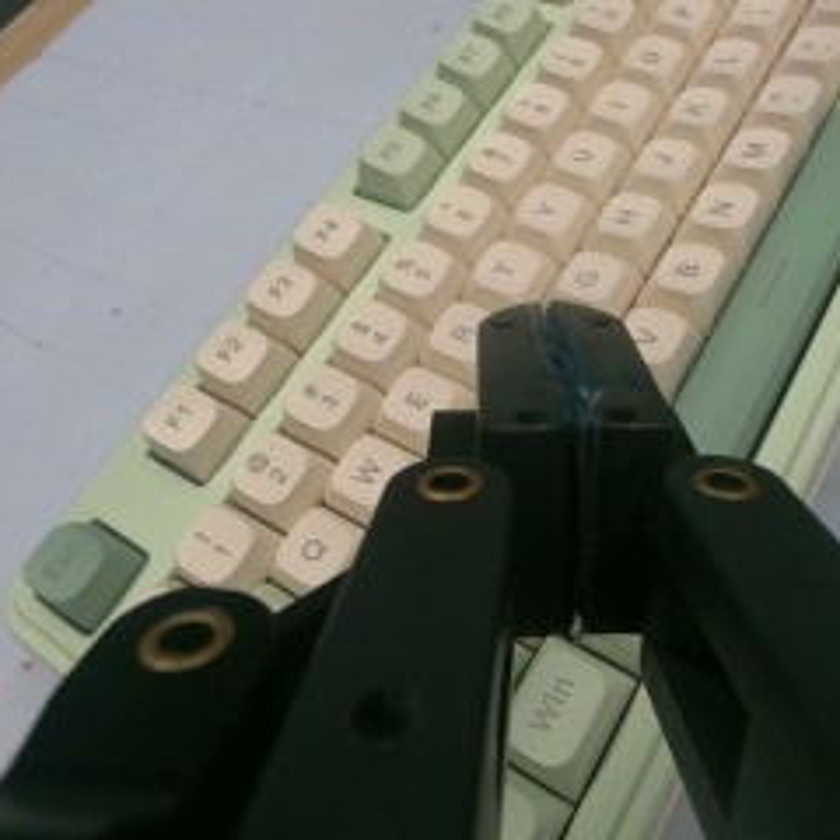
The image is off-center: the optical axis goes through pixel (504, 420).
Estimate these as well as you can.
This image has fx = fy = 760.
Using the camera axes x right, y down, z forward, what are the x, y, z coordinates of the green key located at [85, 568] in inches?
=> (-3.4, 1.2, 6.1)
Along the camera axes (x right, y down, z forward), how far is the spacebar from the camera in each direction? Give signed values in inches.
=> (2.1, -0.8, 6.1)
